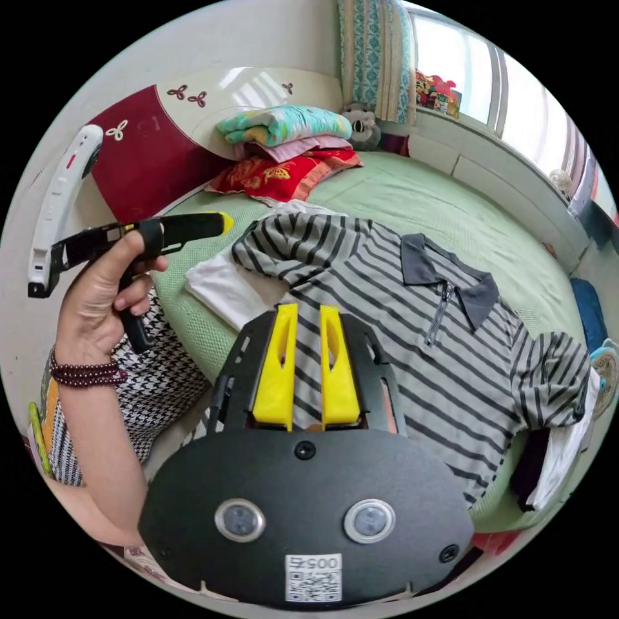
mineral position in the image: Not found
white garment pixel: (220,287)
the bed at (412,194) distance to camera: 54.8 cm
